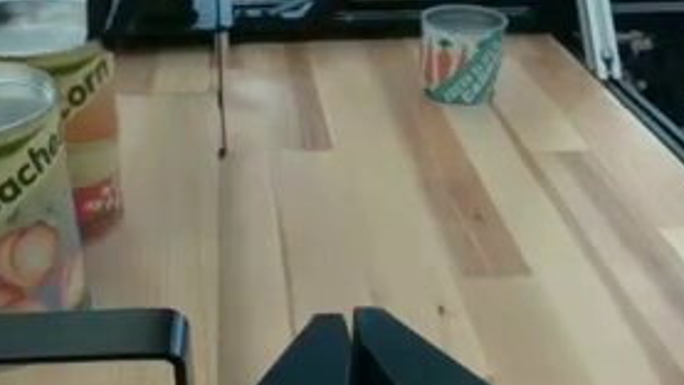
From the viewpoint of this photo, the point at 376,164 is 21 inches away.
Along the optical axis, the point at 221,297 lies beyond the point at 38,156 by 6 inches.
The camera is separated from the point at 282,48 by 29 inches.
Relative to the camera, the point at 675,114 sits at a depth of 33 inches.
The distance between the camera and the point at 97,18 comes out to 13 inches.
